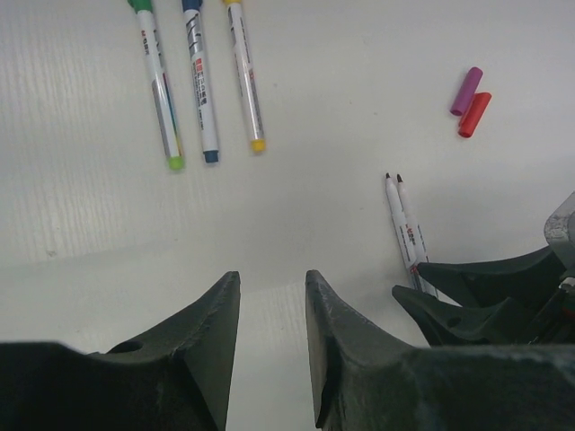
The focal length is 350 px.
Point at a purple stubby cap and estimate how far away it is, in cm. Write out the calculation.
Pixel: (462, 102)
Opposite edges: (456, 115), (478, 68)
Size in pixels = √((478 - 456)² + (115 - 68)²) = 52 px
Physical size ≈ 4.4 cm
Distance from the camera = focal length × physical size / size in pixels = 350 × 4.4 / 52 = 29.6 cm
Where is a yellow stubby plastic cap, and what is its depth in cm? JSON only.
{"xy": [258, 145], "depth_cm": 24.6}
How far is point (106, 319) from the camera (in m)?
0.230
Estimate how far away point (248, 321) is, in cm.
25.8
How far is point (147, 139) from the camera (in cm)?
23.1
